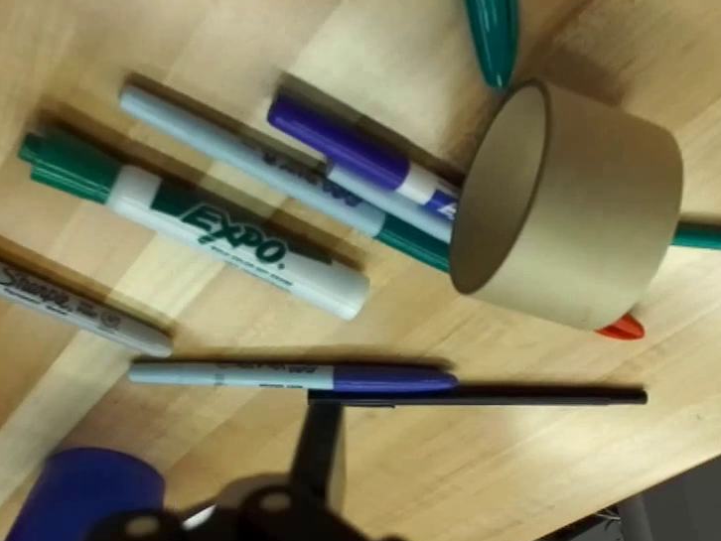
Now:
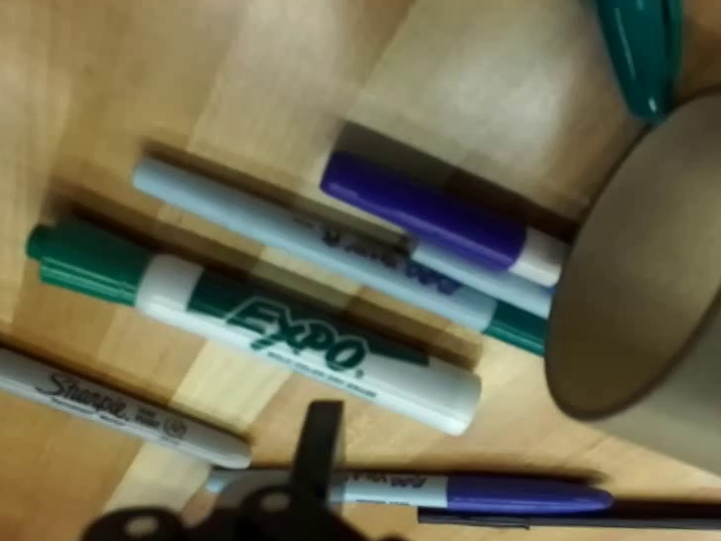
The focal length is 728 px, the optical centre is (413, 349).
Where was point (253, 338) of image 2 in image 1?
[200, 234]
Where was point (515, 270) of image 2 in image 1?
[401, 191]
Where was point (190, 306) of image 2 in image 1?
[152, 206]
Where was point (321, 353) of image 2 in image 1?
[252, 249]
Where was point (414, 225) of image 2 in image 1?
[334, 154]
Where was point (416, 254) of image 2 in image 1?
[331, 175]
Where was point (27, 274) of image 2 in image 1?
[0, 176]
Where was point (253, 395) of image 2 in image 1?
[183, 290]
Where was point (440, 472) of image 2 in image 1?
[328, 361]
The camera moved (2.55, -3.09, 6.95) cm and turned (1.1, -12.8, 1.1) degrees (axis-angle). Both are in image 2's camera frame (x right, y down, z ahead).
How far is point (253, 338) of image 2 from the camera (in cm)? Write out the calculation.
Match in image 1: (200, 234)
Lens distortion: small
Corrected for the turn = (200, 234) rotated by (-1.1, 12.8, -1.1) degrees = (367, 255)
Parallax in x = 367 − 253 = 114 px
Pixels from centre = 367 − 413 = -46 px
Depth = (focal length × move right − pixels from centre × move ahead) ÷ parallax = (728 × 2.55 − (-46) × 6.95) ÷ 114 = (1856.4 − (-319.7)) ÷ 114 = 2176.1 ÷ 114 = 19.1 cm
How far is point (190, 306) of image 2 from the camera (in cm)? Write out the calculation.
Match in image 1: (152, 206)
Lens distortion: small
Corrected for the turn = (152, 206) rotated by (-1.1, 12.8, -1.1) degrees = (323, 231)
Parallax in x = 323 − 190 = 133 px
Pixels from centre = 323 − 413 = -90 px
Depth = (focal length × move right − pixels from centre × move ahead) ÷ parallax = (728 × 2.55 − (-90) × 6.95) ÷ 133 = (1856.4 − (-625.5)) ÷ 133 = 2481.9 ÷ 133 = 18.7 cm
